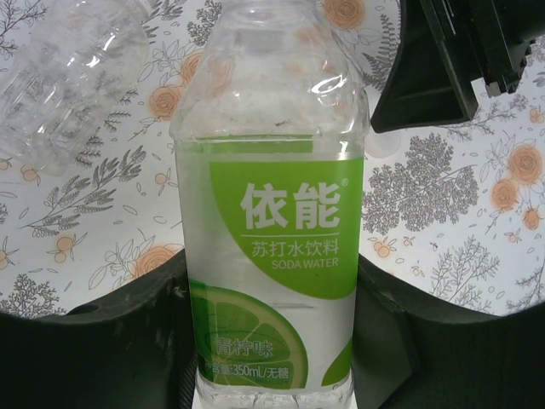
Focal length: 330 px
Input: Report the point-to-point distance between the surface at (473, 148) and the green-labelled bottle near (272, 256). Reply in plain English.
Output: Approximately 31.8 cm.
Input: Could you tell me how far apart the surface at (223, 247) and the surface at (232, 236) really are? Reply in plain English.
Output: Estimated: 0.4 cm.
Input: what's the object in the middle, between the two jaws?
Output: a soda water bottle
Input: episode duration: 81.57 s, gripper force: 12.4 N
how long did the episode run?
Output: 81.57 s
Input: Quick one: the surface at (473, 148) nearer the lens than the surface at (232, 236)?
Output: nope
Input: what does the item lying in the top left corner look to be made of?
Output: clear plastic
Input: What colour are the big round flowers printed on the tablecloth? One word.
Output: orange
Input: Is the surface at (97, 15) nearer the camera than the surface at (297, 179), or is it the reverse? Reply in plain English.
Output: The surface at (297, 179), it seems.
